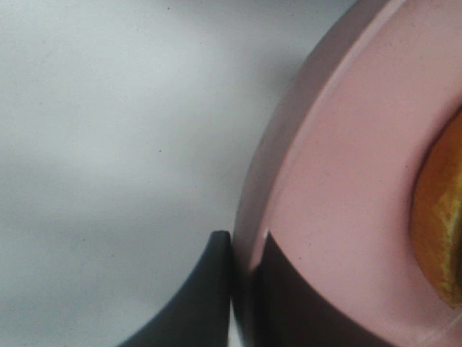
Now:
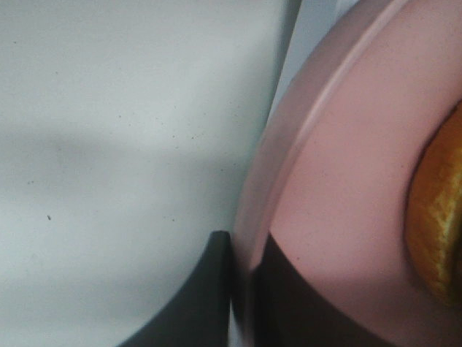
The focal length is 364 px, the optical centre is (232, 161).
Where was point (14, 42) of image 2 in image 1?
[326, 9]
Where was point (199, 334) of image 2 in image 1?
on the gripper
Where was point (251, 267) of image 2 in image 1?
on the gripper
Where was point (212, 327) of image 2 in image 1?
on the gripper
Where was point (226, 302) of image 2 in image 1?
on the gripper
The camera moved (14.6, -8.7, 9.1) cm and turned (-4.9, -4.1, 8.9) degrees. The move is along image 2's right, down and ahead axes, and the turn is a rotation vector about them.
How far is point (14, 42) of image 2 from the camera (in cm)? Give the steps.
In image 1: (326, 9)
Lens distortion: small
Without the rotation = (326, 9) rotated by (4.9, 4.1, -8.9) degrees = (330, -48)
Shift in x = 330 − 14 = 316 px
Pixels from centre = 330 − 232 = 98 px
Depth = (focal length × move right − pixels from centre × move ahead) / shift = (364 × 14.6 − 98 × 9.1) / 316 = (5314.4 − 891.8) / 316 = 4422.6 / 316 = 14.0 cm
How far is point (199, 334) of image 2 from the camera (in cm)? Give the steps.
In image 1: it moves with the camera, so can't triangulate
Estimated depth ≈ 6.3 cm
